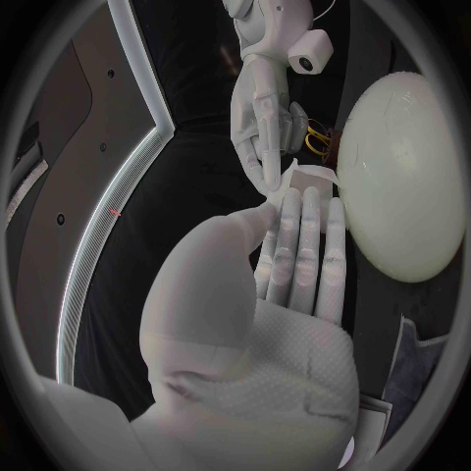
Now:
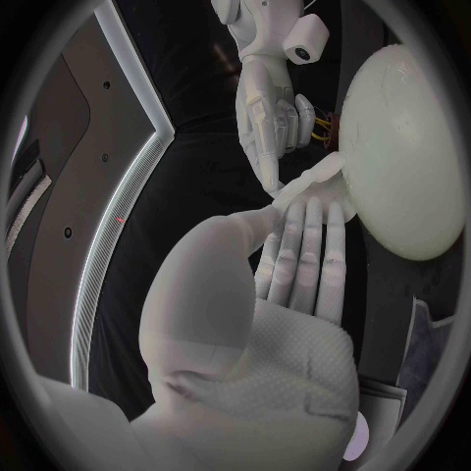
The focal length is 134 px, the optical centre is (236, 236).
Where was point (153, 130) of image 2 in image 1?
[153, 124]
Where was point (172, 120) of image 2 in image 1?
[173, 117]
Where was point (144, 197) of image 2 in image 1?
[140, 192]
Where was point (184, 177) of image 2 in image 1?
[181, 175]
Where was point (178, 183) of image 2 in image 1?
[174, 182]
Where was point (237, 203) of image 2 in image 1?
[233, 207]
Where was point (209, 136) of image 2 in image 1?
[209, 138]
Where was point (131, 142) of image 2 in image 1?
[131, 135]
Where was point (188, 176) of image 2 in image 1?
[185, 175]
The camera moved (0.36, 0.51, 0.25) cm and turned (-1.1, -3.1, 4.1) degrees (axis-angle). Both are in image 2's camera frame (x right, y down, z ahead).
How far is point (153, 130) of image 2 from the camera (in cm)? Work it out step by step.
In image 1: (153, 124)
Lens distortion: too large to triangulate
Depth by eye ≈ 110.5 cm
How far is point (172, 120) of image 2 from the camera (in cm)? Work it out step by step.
In image 1: (173, 117)
Lens distortion: too large to triangulate
Depth by eye ≈ 123.0 cm
